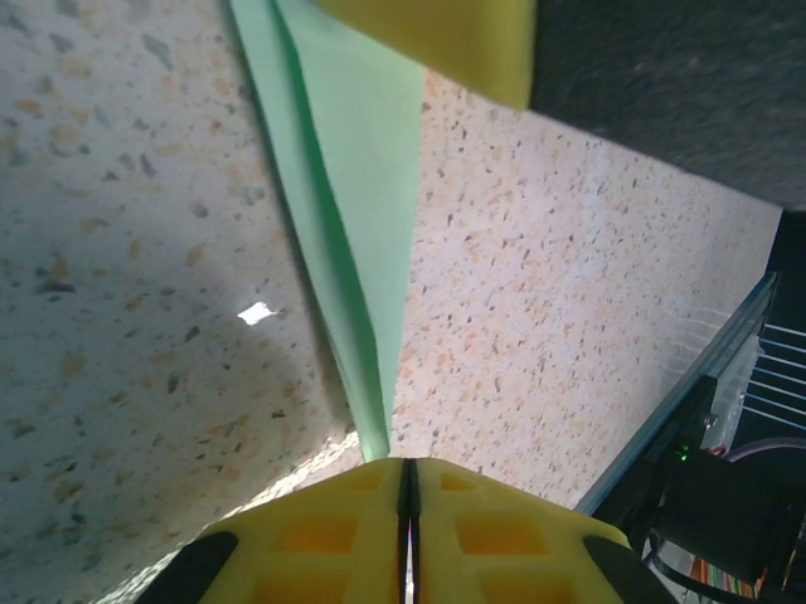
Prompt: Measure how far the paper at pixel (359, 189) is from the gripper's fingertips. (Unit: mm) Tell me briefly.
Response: Close to 56 mm.

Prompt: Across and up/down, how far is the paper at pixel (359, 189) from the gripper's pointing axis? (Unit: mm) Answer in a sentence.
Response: The in-plane displacement from the gripper axis to the paper at pixel (359, 189) amounts to 10 mm to the left and 50 mm up.

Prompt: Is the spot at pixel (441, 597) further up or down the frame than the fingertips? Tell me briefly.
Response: In the frame, the spot at pixel (441, 597) appears further down.

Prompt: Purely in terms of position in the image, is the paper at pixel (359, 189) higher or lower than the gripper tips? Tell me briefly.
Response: The paper at pixel (359, 189) is higher in the image.

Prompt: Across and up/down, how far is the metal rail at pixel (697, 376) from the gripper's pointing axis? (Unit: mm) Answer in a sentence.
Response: The gripper should go 214 mm to the right and 143 mm down.

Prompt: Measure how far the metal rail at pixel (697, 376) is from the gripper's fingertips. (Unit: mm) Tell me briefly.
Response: Close to 348 mm.

